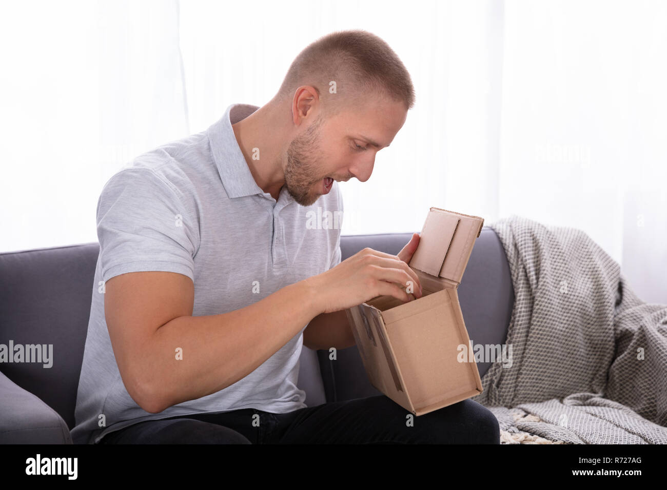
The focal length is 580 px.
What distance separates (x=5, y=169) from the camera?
1.81 meters

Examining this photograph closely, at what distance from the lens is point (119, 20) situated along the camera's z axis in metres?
1.88

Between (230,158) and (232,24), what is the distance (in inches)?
42.3

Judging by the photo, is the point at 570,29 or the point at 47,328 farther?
the point at 570,29

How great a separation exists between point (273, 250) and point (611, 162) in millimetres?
1704

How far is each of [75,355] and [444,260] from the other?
0.91m

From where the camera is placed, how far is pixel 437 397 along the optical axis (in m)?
1.02

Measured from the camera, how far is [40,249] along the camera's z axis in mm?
1433

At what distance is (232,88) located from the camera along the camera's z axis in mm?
2021

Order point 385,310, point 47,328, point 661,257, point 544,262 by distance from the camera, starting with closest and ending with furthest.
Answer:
point 385,310, point 47,328, point 544,262, point 661,257

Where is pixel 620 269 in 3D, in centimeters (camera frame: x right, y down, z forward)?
(95, 8, 191)

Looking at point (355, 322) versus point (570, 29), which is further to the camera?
point (570, 29)

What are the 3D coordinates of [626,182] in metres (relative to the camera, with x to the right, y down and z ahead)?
(1.17, -0.25, 2.30)

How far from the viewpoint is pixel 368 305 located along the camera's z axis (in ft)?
3.39

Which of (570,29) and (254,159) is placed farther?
(570,29)

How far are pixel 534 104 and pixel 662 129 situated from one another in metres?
0.49

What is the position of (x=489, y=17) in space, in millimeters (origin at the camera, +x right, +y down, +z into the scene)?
(623, -908, 2307)

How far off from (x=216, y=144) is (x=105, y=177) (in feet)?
3.10

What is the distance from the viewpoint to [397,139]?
86.6 inches

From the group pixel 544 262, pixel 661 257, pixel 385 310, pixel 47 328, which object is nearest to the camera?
pixel 385 310

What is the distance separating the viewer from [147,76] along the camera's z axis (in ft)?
6.31

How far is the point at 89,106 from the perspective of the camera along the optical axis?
6.20 feet

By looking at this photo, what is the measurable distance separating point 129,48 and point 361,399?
1423mm
